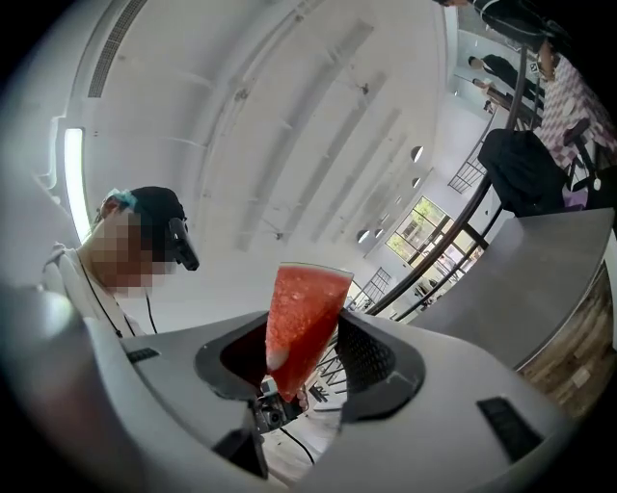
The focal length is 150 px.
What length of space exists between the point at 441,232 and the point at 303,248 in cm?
679.0

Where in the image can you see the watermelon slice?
[302, 317]

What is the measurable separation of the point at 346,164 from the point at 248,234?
126.22 inches

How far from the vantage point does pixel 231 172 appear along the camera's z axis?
6.562ft

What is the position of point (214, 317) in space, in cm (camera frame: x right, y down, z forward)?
(-158.8, 125.4, 208.1)

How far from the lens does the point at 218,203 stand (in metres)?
2.158

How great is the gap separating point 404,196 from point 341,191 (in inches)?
146.88

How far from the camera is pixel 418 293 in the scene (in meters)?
5.998

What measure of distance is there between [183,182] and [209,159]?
0.479 m

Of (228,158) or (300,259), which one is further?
(300,259)

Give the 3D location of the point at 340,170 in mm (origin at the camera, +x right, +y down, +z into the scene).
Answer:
(912, -2035, 3792)

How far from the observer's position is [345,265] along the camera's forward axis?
6.041 metres

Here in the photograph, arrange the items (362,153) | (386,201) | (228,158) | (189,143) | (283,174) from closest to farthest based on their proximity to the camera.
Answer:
(189,143)
(228,158)
(283,174)
(362,153)
(386,201)

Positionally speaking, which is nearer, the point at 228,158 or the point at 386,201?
the point at 228,158

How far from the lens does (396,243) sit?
23.379ft

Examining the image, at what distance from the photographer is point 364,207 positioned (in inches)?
231.92

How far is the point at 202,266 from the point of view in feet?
8.306

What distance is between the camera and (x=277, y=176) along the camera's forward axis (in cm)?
251.7
